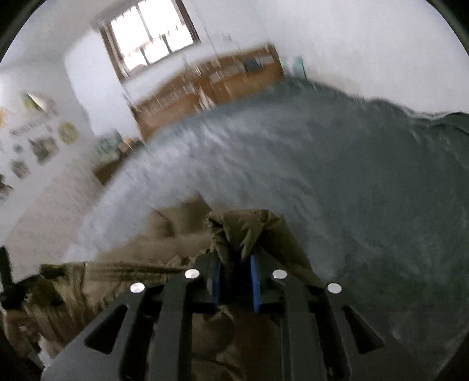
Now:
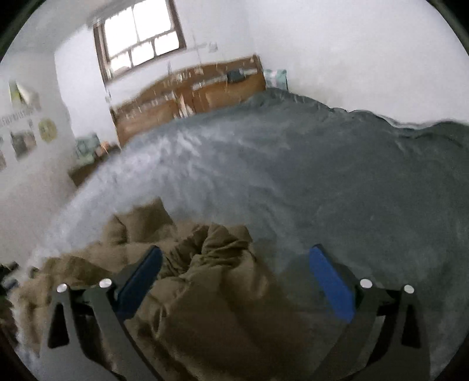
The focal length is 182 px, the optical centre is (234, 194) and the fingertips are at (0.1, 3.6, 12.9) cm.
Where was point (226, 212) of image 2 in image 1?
[261, 203]
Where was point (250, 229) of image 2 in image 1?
[284, 216]
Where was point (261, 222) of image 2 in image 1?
[293, 210]
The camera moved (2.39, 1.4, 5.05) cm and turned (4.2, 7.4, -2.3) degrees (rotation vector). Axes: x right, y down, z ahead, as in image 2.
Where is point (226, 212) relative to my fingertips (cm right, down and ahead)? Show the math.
Match in image 1: (261, 203)
Lens distortion: small
With the camera's turn undone = (261, 203) rotated by (-4.2, -7.4, 2.3) degrees = (237, 217)
Shift in x = 237 − 226 = 11 px
Pixels from centre = 237 − 234 = 3 px
Depth = (focal length × move right − pixels from centre × move ahead) ÷ shift = (182 × 2.39 − 3 × 5.05) ÷ 11 = (434.98 − 15.15) ÷ 11 = 419.83 ÷ 11 = 38.2 cm
Right of the camera = (x − centre x) × depth ÷ focal length = (226 − 234) × 38.2 ÷ 182 = -1.7 cm
Down from the camera = (y − centre y) × depth ÷ focal length = (212 − 194) × 38.2 ÷ 182 = 3.8 cm
From the fingertips = (right, down, depth) − fingertips = (-1.7, 3.8, 38.2) − (0.1, 3.6, 12.9) = (-1.8, 0.2, 25.3) cm
Is that point where the fingertips would close? no
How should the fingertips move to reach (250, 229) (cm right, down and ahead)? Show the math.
Match in image 1: (284, 216)
Lens distortion: small
With the camera's turn undone = (284, 216) rotated by (-4.2, -7.4, 2.3) degrees = (259, 230)
Shift in x = 259 − 250 = 9 px, too small to triangulate
Depth ≈ 32.9 cm
Right of the camera ≈ 2.8 cm
Down from the camera ≈ 6.2 cm
From the fingertips = (right, down, depth) − fingertips = (2.8, 6.2, 32.9) − (0.1, 3.6, 12.9) = (2.7, 2.6, 20.0) cm
Is that point where the fingertips would close? no
